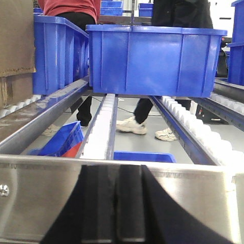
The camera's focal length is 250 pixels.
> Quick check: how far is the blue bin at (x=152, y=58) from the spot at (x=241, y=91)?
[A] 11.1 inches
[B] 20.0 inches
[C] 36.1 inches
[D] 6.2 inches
A
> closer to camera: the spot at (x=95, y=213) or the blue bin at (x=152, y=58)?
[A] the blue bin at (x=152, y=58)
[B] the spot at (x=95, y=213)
B
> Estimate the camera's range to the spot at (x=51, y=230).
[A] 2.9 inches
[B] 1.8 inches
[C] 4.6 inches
A
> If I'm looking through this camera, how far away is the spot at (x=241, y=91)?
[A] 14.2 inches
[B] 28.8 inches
B
